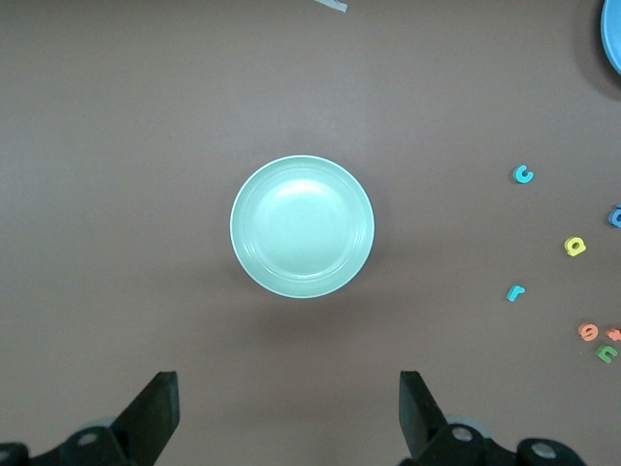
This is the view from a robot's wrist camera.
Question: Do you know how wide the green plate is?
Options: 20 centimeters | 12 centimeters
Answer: 20 centimeters

